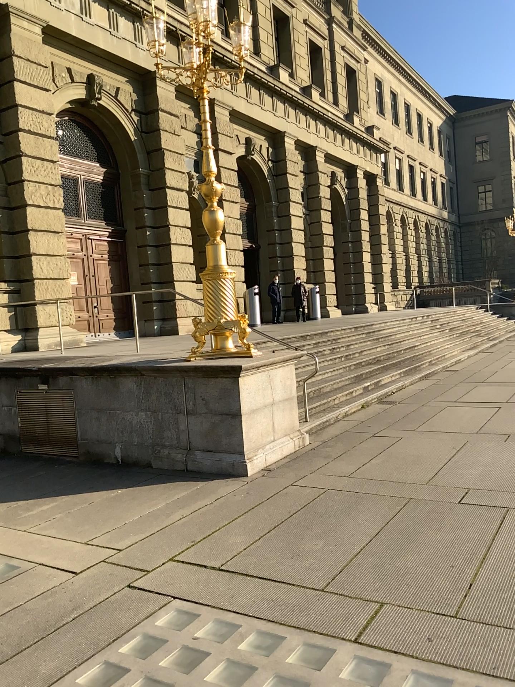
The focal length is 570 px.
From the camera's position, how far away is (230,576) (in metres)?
3.46

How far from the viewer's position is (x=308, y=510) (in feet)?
14.7

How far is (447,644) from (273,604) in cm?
92

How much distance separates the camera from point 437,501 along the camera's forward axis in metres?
4.38

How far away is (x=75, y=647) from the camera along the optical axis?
285 cm

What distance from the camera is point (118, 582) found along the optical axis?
351 centimetres

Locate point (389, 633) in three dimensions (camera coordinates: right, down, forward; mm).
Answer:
(639, 1433, 2748)

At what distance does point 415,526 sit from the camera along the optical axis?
3.98 m

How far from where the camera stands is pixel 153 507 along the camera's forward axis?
4.86 m

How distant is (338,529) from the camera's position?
13.3 ft

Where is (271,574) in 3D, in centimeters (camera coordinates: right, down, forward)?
(9, 144, 345)

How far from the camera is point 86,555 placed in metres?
3.92

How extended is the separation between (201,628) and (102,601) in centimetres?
71

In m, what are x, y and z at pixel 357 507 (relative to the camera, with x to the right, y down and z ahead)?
(0.78, 1.33, 4.43)
